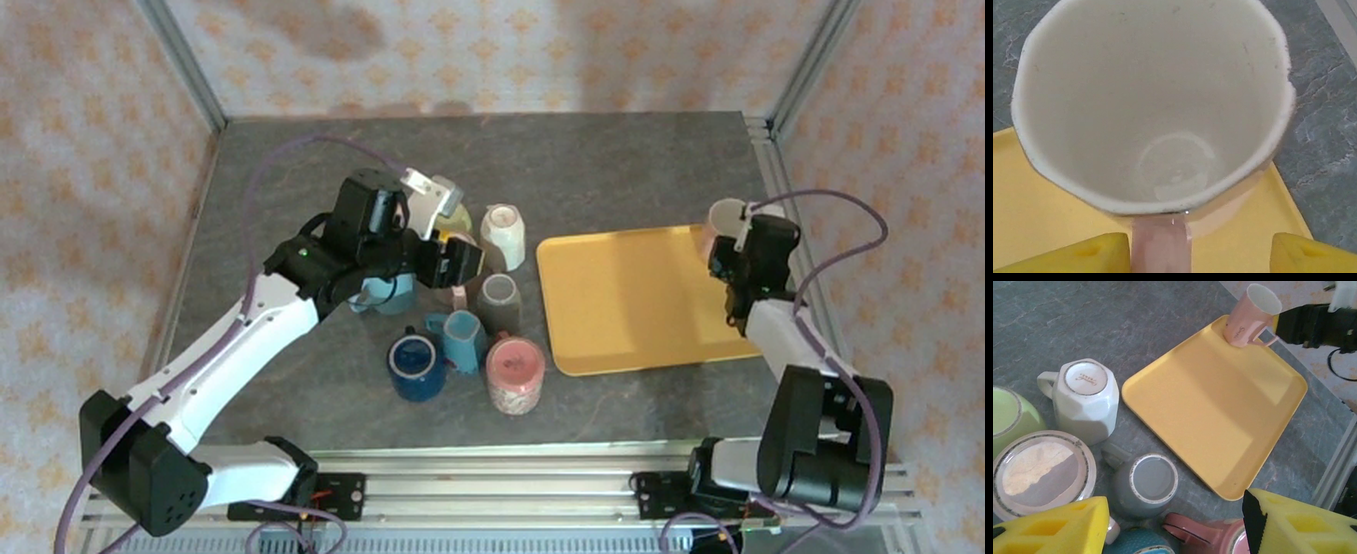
### Which lies at a shorter distance from the camera: the pale pink mug located at (1152, 98) or pixel (1262, 156)?
Pixel (1262, 156) is closer.

### how far away is pixel (1207, 270) from the pale pink mug located at (1152, 98)
Give it in millimetres.
Approximately 97 mm.

### Depth to pixel (1137, 139), please. Give it in millimetres.
I'd say 149 mm.

### Where along the depth axis is pixel (1207, 270), counting from the camera (millimetres)?
Roughly 188 mm from the viewpoint.

### Estimate depth: pixel (1056, 20). Give it in millimetres.
It's 102 mm away.

### Please report the distance between the lens and pixel (1274, 170). Give it in millimetres.
Looks like 205 mm.

### Is it more than 100 mm from the camera to pixel (999, 225)?
yep

### What distance is pixel (1173, 158) from the camera at (millimetres)?
Pixel (1173, 158) sits about 156 mm away.

